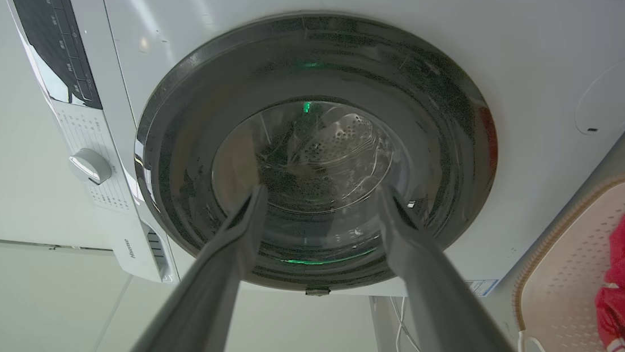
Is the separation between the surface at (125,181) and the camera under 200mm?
Nope
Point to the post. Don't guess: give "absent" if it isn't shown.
absent
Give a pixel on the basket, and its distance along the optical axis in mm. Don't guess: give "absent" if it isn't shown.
(568,259), 402mm
